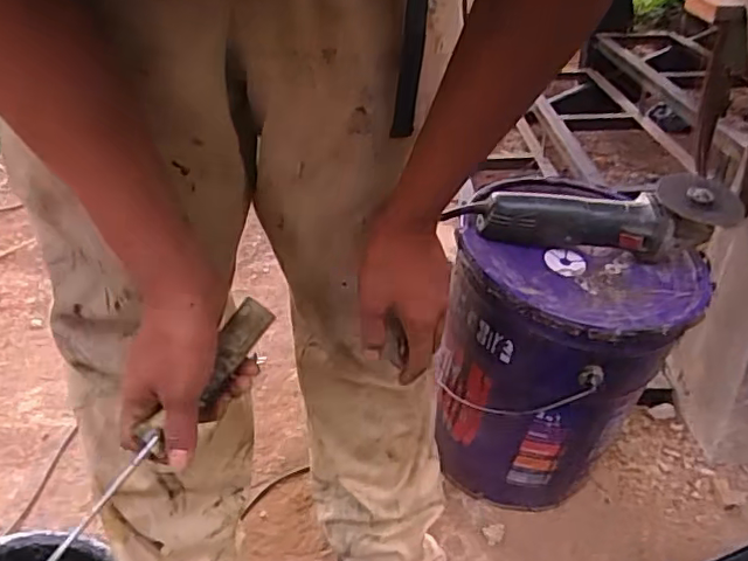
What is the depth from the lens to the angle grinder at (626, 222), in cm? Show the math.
Opposite edges: (481, 234), (744, 207)
Actual size across the view ≈ 32.2 cm
Size in the image = √((744 − 481)² + (234 − 207)²) = 264 px
Focal length ≈ 650 px
Depth = focal length × actual size ÷ size in the image = 650 × 32.2 ÷ 264 = 79.3 cm
